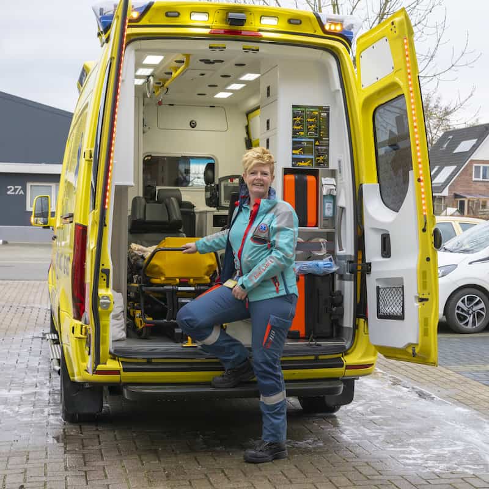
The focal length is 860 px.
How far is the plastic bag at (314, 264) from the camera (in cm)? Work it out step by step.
Endpoints: (295, 270), (336, 264)
True size ≈ 28.9 cm
Apparent size = √((336 - 295)² + (270 - 264)²) = 41 px
Depth = focal length · true size / apparent size = 860 · 28.9 / 41 = 606.2 cm
